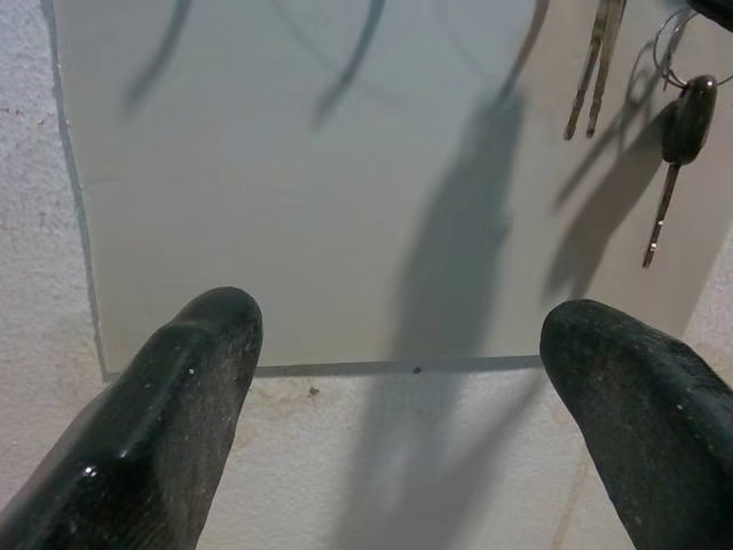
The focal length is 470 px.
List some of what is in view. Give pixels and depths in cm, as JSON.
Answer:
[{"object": "black-headed key", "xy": [685, 116], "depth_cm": 18.6}]

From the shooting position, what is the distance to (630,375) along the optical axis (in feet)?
0.242

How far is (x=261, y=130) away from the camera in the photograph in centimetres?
17.2

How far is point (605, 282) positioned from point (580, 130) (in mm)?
79

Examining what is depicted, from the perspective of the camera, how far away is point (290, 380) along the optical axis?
0.225 metres

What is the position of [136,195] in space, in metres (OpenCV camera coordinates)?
(-0.089, -0.031, 0.173)

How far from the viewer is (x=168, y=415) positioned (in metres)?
0.061

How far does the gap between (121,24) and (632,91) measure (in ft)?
0.634

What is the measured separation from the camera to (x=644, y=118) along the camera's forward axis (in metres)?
0.200

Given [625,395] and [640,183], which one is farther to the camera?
[640,183]

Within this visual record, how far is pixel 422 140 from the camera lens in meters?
0.186

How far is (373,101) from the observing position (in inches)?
6.93

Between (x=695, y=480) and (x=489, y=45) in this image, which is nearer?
(x=695, y=480)

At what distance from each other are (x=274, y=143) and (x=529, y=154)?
104 millimetres

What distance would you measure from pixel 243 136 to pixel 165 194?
1.44 inches

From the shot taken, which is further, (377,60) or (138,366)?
(377,60)

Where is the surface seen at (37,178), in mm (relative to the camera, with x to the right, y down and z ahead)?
(-120, -36, 166)

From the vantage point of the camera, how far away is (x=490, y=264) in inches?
8.53
